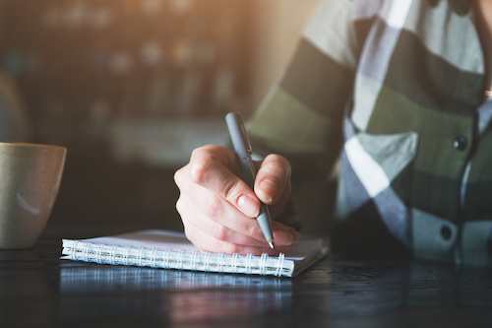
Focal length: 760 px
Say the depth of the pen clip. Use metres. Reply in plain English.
The pen clip has a depth from the camera of 0.706 meters.
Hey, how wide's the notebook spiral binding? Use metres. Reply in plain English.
To fit around the notebook spiral binding, the fingers should spread 0.014 meters.
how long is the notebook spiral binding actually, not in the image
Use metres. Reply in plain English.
In real life, the notebook spiral binding is about 0.174 meters long.
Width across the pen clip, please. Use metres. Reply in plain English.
A gripper closing on the pen clip needs an opening of about 0.005 meters.
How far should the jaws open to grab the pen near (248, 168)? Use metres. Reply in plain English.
Edge to edge, the pen near (248, 168) spans 0.012 meters.
